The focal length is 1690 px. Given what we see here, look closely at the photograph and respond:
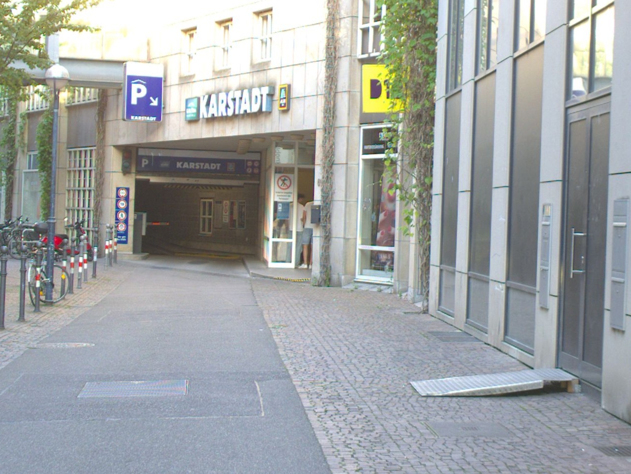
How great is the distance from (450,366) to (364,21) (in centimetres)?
1851

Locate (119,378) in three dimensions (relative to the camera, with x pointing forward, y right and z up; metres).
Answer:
(15.45, -1.79, -1.29)

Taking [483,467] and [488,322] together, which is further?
[488,322]

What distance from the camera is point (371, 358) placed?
57.0 ft

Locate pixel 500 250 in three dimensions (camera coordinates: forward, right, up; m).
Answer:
(19.20, 2.10, -0.15)

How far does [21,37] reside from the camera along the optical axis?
33.3 meters

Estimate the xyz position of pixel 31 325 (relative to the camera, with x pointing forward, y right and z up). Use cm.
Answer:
(2311, -389, -120)

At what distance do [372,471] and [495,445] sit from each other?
1.46 meters

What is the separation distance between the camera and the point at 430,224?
2546 cm

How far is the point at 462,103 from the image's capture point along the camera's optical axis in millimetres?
23753

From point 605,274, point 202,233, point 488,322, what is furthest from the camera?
point 202,233

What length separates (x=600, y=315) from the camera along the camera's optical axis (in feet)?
44.8

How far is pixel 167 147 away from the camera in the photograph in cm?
4860

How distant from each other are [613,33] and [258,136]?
26650mm

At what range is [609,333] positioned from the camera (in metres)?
12.9

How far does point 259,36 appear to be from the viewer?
3931 centimetres

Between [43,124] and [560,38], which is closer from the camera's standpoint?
[560,38]

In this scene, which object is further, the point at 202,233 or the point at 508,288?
the point at 202,233

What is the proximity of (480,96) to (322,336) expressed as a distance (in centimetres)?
366

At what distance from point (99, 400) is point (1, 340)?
6096 mm

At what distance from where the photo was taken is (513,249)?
18141mm

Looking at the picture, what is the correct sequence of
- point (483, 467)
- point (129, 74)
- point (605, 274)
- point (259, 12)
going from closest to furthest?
1. point (483, 467)
2. point (605, 274)
3. point (259, 12)
4. point (129, 74)

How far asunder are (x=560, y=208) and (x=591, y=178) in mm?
1067
